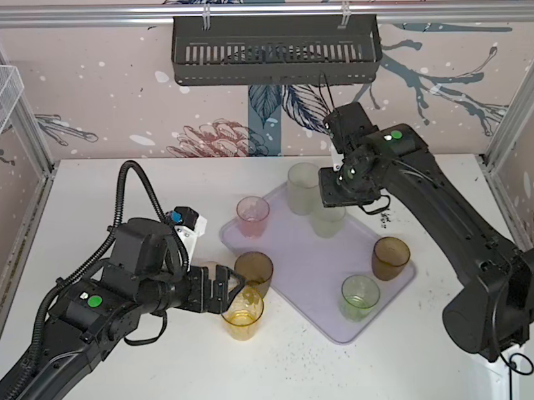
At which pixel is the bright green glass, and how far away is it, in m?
(359, 296), 0.963 m
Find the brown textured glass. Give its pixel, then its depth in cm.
(391, 254), 99.6 cm
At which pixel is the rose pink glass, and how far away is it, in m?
(251, 212), 1.082 m
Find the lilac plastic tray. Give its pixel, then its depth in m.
(309, 263), 1.005 m
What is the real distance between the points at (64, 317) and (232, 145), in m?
0.79
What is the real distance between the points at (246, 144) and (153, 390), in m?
0.65
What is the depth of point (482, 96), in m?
1.12
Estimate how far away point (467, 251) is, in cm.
54.5
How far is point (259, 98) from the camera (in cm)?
113.5
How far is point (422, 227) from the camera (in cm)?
61.4
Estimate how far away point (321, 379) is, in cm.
87.0
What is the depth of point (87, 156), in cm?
125.2
